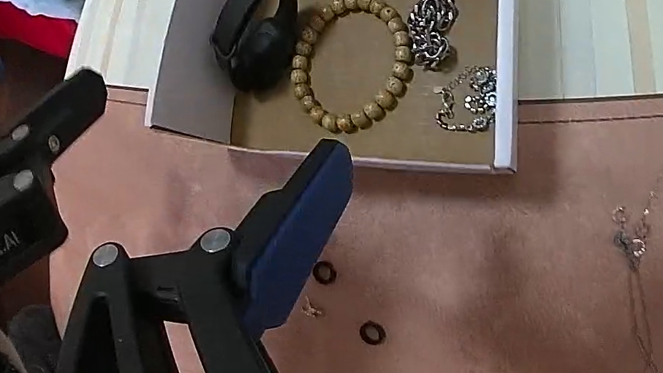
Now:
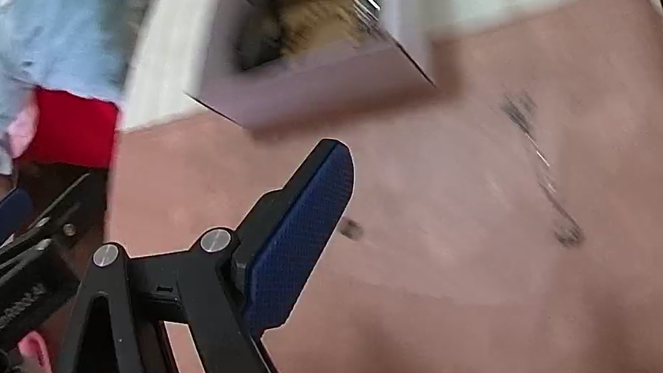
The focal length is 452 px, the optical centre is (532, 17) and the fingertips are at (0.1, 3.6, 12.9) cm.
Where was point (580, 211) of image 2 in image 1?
out of view
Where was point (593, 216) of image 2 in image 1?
out of view
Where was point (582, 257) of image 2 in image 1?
out of view
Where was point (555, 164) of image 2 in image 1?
[654, 308]
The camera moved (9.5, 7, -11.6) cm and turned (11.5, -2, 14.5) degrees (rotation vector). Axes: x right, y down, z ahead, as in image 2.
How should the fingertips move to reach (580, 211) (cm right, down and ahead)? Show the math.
Match in image 1: out of view, so can't triangulate
Depth ≈ 25.4 cm
Right of the camera ≈ 2.9 cm
Down from the camera ≈ 11.7 cm
From the fingertips = (right, down, depth) - fingertips = (2.9, 11.7, 25.4) - (0.1, 3.6, 12.9) = (2.8, 8.1, 12.5) cm
Between the fingers? no
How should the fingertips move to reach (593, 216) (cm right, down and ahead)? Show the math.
Match in image 1: out of view, so can't triangulate
Depth ≈ 25.1 cm
Right of the camera ≈ 3.7 cm
Down from the camera ≈ 11.9 cm
From the fingertips = (right, down, depth) - fingertips = (3.7, 11.9, 25.1) - (0.1, 3.6, 12.9) = (3.6, 8.3, 12.2) cm
Between the fingers? no
